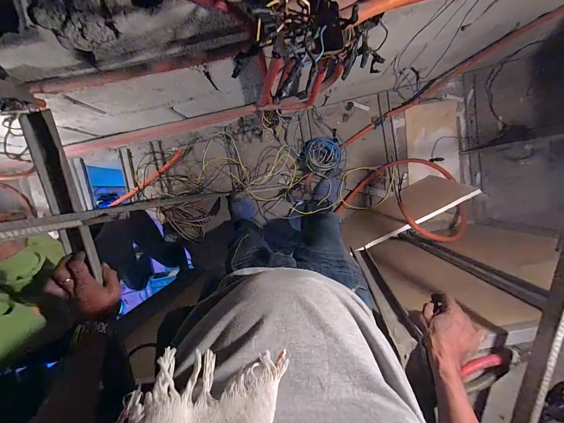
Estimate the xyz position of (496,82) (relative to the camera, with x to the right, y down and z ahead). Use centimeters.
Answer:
(108.1, -64.8, 131.1)

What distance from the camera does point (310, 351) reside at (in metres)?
0.265

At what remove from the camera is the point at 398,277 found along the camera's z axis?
0.948 m

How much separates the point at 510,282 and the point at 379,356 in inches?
25.88

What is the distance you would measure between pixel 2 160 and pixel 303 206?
5.612ft

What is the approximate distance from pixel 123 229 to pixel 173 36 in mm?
982

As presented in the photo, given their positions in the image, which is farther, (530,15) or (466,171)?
(466,171)

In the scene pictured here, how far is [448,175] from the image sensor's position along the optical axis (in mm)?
1344

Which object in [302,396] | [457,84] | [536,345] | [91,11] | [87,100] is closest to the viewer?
[302,396]

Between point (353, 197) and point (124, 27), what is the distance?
45.44 inches

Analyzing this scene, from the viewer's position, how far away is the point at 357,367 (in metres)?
0.260

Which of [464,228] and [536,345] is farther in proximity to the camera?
[464,228]

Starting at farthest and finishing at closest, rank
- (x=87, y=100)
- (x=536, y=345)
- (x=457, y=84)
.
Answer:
(x=457, y=84) > (x=87, y=100) > (x=536, y=345)

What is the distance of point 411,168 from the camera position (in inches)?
54.91

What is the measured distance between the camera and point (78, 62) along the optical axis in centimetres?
63.2

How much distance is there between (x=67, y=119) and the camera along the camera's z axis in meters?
0.969

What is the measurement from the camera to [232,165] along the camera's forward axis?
1.452 m

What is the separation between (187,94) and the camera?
935 mm

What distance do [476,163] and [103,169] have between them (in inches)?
85.13

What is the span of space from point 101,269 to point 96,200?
1.284m

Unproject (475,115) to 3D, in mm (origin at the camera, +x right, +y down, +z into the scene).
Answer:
(1027, -509, 1380)

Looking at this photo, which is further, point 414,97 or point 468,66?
point 414,97

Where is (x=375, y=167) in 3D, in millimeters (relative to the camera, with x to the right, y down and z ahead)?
(504, -239, 1398)
